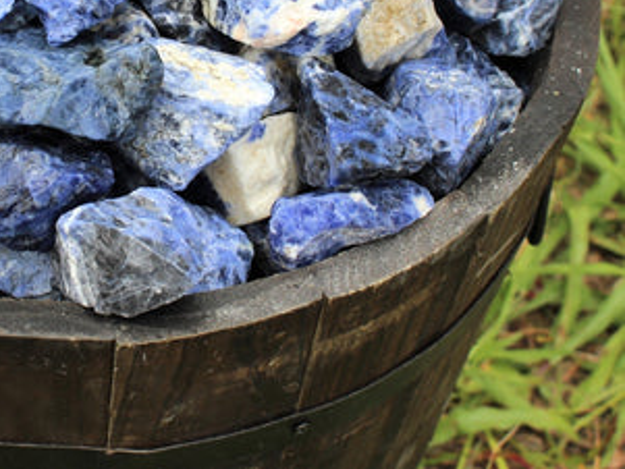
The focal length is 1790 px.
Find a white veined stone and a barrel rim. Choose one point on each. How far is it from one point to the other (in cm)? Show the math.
White veined stone: pixel (258, 171), depth ≈ 62.0 cm
Barrel rim: pixel (61, 318), depth ≈ 56.4 cm
Gap across the image ≈ 8.0 cm
Depth gap = 62.0 - 56.4 = 5.6 cm
Straight-line distance = sqrt(gap across the image^2 + depth gap^2) = sqrt(8.0^2 + 5.6^2) = 9.8 cm
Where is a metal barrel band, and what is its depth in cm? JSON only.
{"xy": [57, 455], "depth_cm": 59.5}
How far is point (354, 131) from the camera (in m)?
0.604
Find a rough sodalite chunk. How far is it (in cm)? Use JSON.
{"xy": [50, 84], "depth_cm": 59.6}
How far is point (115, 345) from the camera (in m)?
0.560
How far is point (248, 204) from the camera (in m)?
0.617
